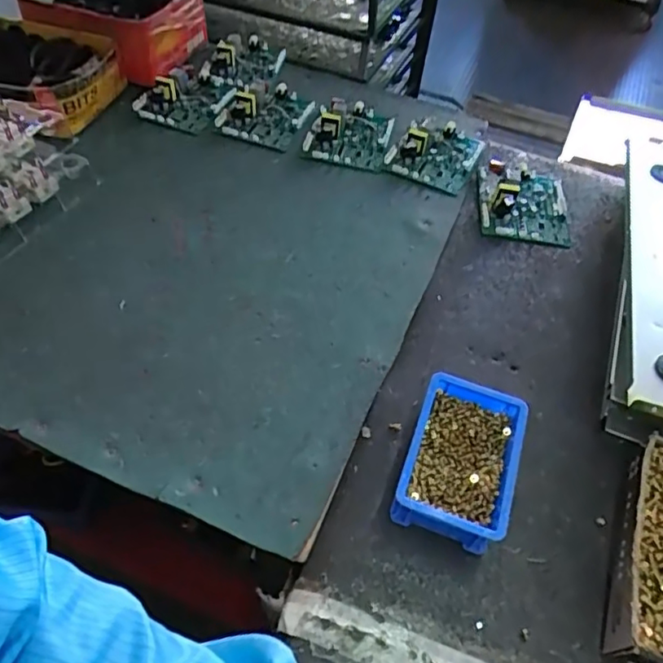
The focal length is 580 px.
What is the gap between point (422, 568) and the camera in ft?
1.739

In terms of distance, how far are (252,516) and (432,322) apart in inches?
12.48

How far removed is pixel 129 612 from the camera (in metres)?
0.326

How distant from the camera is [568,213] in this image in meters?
0.880

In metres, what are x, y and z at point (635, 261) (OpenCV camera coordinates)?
(0.370, -0.086, 0.708)

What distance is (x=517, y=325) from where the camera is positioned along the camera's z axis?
0.727 metres

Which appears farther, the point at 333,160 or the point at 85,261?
the point at 333,160

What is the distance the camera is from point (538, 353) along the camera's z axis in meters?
0.700

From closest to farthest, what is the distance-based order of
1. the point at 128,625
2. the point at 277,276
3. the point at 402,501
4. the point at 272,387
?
the point at 128,625 < the point at 402,501 < the point at 272,387 < the point at 277,276

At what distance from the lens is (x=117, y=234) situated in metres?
0.766

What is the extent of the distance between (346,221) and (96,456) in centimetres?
45.1

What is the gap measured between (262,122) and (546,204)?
1.494 feet

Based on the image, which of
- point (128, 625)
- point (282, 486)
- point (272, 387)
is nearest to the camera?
point (128, 625)

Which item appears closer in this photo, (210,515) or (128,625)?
(128,625)

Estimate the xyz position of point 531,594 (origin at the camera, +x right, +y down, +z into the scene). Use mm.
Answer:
(180, 237, 524)

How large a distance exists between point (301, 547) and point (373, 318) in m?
0.286

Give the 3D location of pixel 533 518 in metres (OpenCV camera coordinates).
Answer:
(0.197, 0.181, 0.564)

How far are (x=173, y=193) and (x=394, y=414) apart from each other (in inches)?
19.18

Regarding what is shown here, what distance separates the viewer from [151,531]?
0.966 metres

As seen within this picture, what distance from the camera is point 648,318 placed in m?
0.650

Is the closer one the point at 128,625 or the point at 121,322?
the point at 128,625

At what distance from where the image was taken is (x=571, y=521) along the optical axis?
1.856 ft

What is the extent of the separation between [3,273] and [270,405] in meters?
0.394
